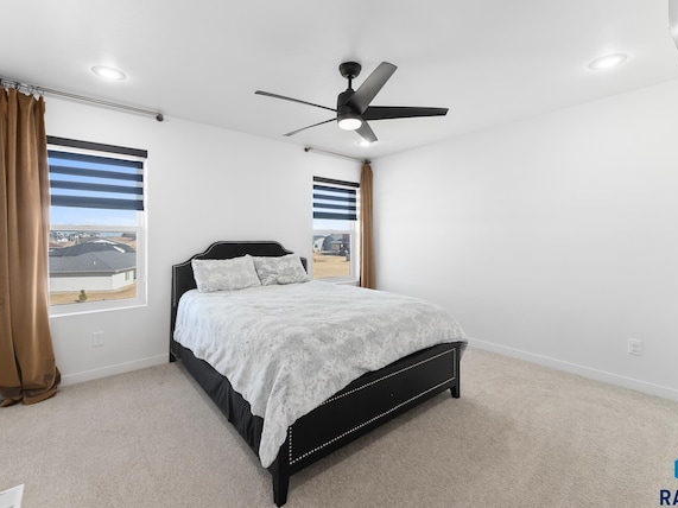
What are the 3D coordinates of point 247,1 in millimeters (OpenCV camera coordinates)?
(-499, -1372, 1806)

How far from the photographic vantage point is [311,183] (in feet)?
15.0

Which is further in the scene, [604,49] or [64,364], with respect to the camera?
[64,364]

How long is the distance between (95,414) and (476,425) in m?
2.69

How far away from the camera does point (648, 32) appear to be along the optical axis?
2101mm

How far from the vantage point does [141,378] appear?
2998mm

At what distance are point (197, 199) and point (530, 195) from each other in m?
3.51

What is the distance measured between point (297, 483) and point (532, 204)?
331cm

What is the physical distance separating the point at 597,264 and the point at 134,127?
14.9 feet

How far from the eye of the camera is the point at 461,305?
4129 millimetres

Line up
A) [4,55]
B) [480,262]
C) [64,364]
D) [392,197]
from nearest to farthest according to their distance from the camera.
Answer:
[4,55] < [64,364] < [480,262] < [392,197]

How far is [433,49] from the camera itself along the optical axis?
2.27 meters

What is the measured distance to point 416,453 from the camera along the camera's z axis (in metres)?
1.99

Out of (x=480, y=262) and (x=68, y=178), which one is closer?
(x=68, y=178)

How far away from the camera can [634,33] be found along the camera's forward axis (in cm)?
211

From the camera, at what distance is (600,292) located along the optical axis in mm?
3091

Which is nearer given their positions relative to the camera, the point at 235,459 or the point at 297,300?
the point at 235,459

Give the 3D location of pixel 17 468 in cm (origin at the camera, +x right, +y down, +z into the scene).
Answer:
(-178, 118, 180)

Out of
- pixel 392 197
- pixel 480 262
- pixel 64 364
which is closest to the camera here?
pixel 64 364

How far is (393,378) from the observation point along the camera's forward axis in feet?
7.14

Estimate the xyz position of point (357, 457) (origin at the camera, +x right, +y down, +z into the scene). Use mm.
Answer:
(109, 1188, 1948)

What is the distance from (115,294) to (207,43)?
246 centimetres

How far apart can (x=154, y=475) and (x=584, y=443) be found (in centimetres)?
254
